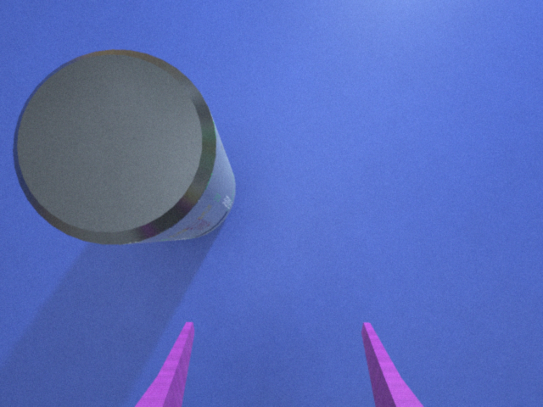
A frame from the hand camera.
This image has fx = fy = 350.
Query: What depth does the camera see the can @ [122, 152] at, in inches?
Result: about 4.4 inches
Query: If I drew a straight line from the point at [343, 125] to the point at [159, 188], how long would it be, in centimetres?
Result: about 16.4 centimetres
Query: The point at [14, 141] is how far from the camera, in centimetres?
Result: about 11.2 centimetres
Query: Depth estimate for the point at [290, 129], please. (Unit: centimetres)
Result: about 23.9 centimetres
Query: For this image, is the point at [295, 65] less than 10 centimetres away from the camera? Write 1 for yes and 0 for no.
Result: 0
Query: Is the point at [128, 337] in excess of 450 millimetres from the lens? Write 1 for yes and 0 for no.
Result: 0
